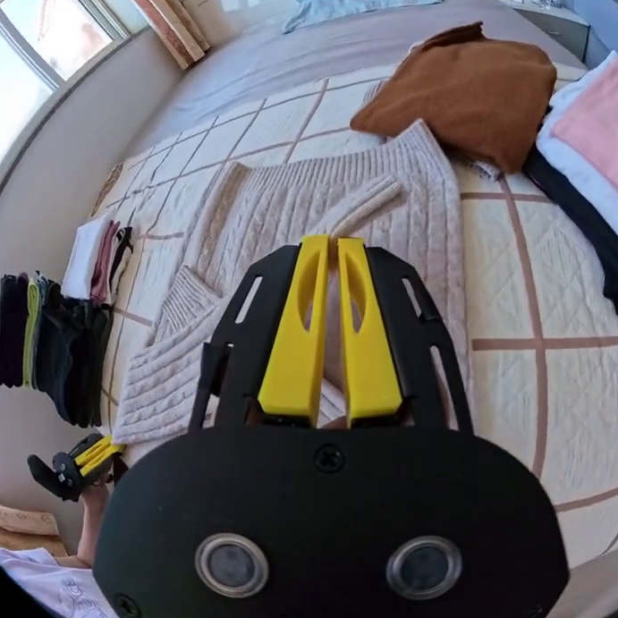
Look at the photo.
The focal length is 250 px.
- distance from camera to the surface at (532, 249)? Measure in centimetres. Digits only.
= 23.5
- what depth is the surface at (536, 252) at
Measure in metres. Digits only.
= 0.232
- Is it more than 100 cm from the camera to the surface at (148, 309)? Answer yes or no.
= no
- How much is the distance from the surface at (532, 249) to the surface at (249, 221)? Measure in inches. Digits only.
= 17.4
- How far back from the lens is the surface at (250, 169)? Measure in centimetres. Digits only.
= 47.3
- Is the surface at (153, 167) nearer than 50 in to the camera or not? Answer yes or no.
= yes
